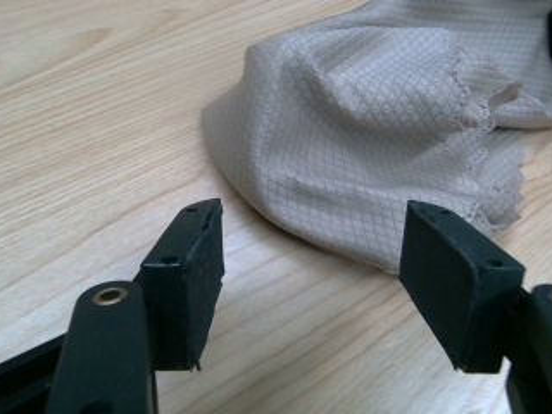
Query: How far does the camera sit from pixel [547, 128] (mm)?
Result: approx. 174 millimetres
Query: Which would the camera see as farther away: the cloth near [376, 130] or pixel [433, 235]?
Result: the cloth near [376, 130]
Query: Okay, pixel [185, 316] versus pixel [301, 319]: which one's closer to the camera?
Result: pixel [185, 316]
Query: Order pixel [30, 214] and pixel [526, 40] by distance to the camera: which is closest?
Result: pixel [30, 214]
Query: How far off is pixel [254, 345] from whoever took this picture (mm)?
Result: approx. 112 millimetres
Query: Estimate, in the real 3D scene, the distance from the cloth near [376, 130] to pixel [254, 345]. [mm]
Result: approx. 83 millimetres
